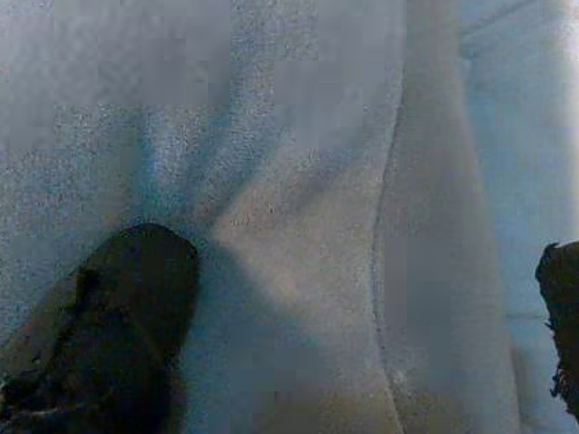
Say the depth of the point at column 440, row 221. Give it in inches. Just the number.
=> 4.8
Give me the direct distance from the point at column 284, row 128 to the point at column 440, row 221. Give it in inches. Just the number.
=> 1.6
What's the distance from my viewpoint to the point at column 240, row 343, in inches? Just the number.
=> 4.0
What's the range from the camera to the point at column 261, row 163, in inches? Just the number.
=> 4.2
depth from camera for the point at column 388, row 81
Give it in inches. Just the number.
=> 4.6
What's the depth to the point at column 166, row 149, in inches? Just the number.
=> 4.0
